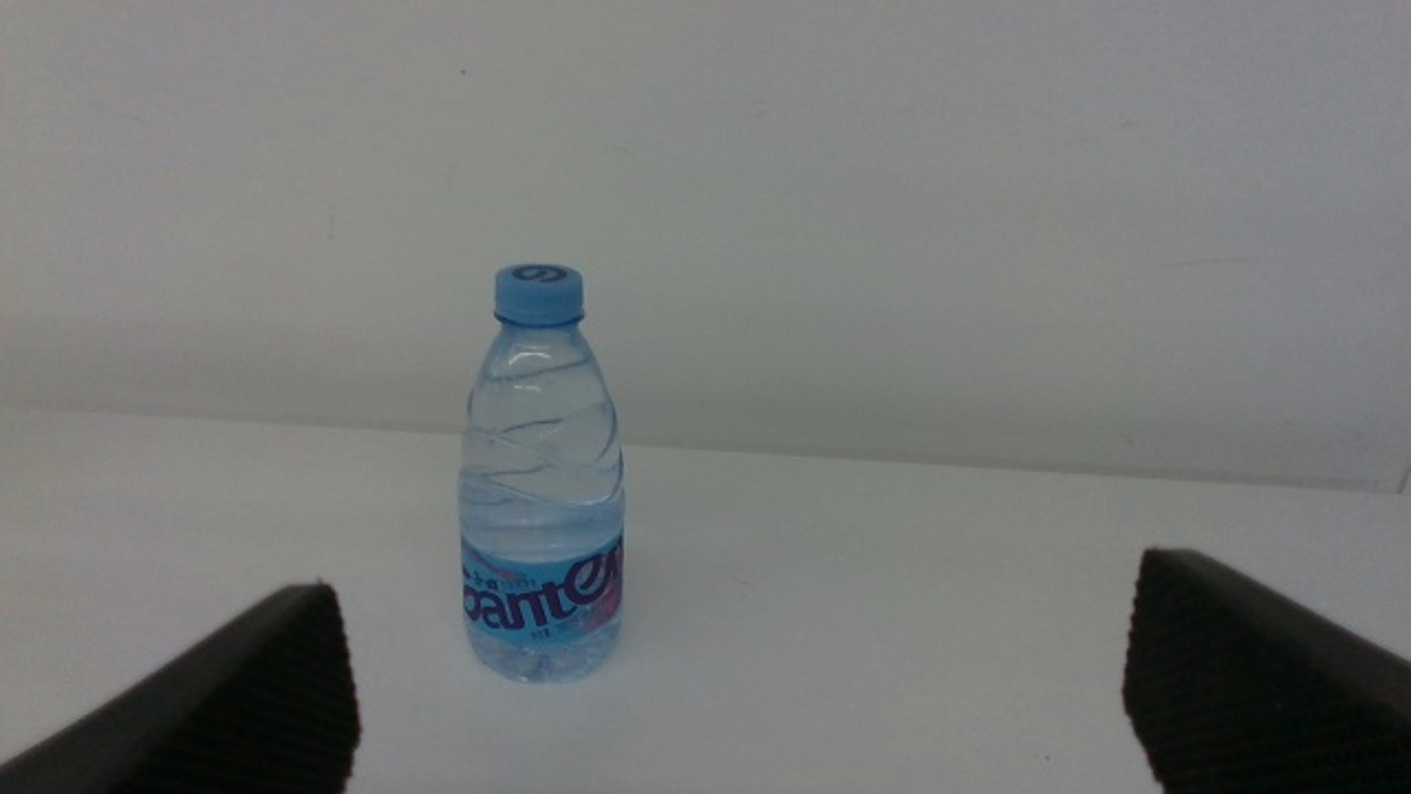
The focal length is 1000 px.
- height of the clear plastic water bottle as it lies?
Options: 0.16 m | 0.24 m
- 0.16 m
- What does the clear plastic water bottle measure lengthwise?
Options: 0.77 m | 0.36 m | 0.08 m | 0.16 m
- 0.16 m
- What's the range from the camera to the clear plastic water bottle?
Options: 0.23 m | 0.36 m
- 0.36 m
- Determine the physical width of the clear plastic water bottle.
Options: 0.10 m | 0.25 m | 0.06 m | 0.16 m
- 0.06 m
